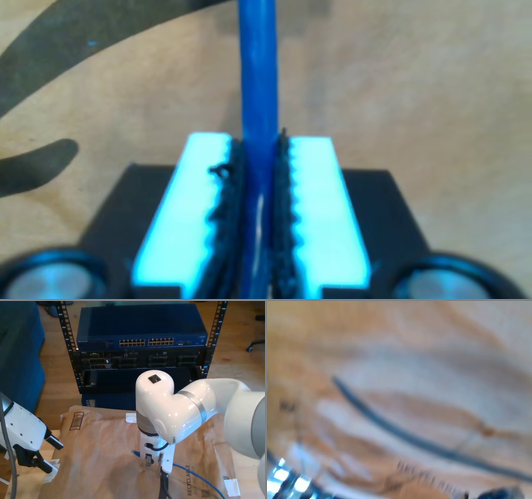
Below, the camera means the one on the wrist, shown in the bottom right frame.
### What's the 3D distance pixel (523,318) to pixel (478,493)?
A. 0.45 metres
B. 0.26 metres
B.

### What is the distance between the camera and pixel (478,493)?
A. 0.43 metres
B. 0.93 metres
A.

### Find the distance between pixel (454,453) and the camera.
A. 0.22 metres
B. 0.39 metres
C. 0.71 metres
B.

### Depth to pixel (507,450), please.
A. 0.35 metres
B. 0.60 metres
A.

### What is the direct line distance between pixel (454,453) and pixel (302,330)?
A. 0.27 metres
B. 0.19 metres
C. 0.38 metres
D. 0.54 metres
B.

